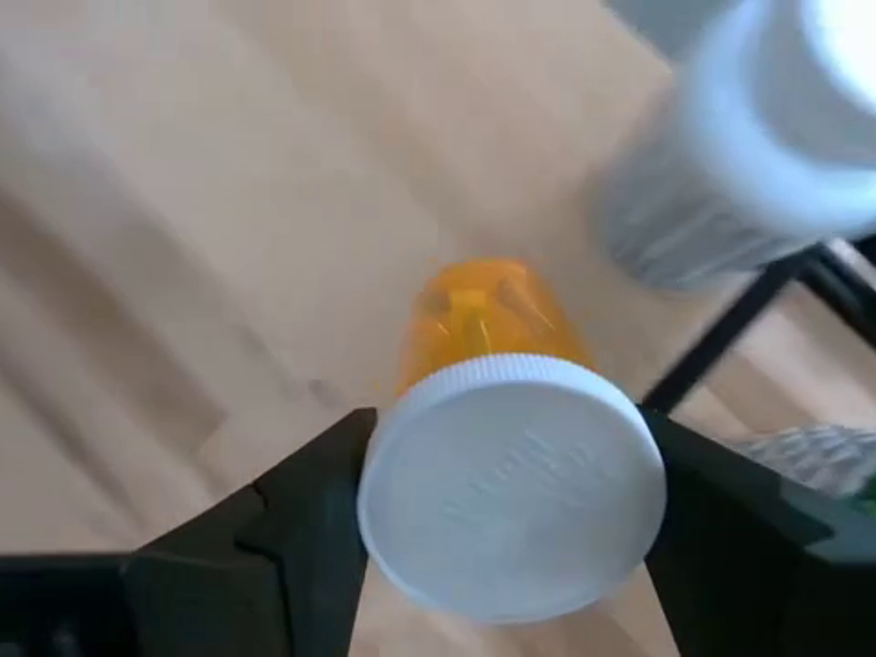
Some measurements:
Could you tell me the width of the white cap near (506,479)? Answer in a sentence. The real-world width of the white cap near (506,479) is close to 4.4cm.
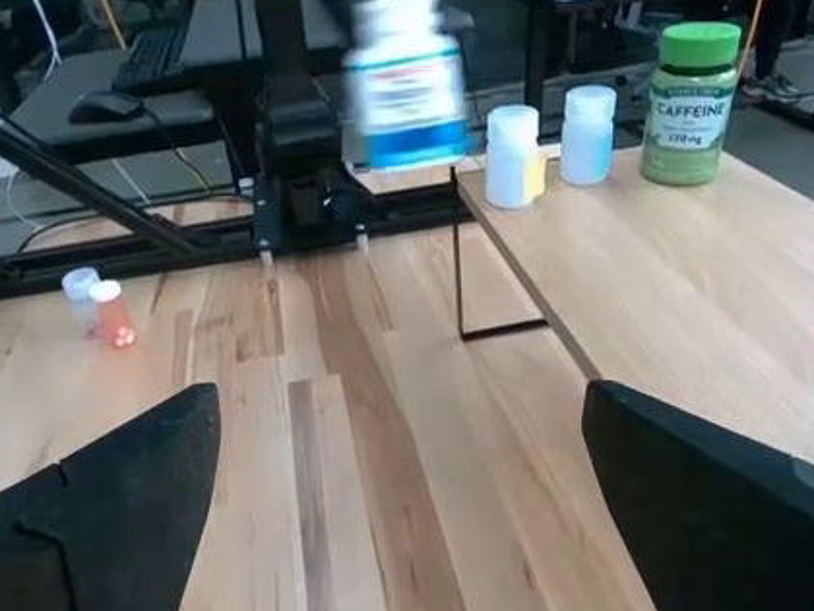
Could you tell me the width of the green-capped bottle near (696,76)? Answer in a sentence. The real-world width of the green-capped bottle near (696,76) is close to 4.8cm.
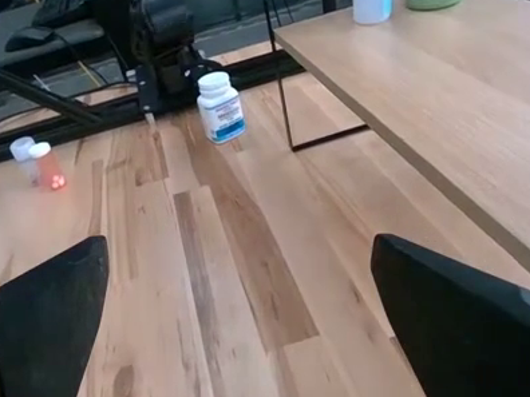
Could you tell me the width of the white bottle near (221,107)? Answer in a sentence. The real-world width of the white bottle near (221,107) is close to 5.5cm.
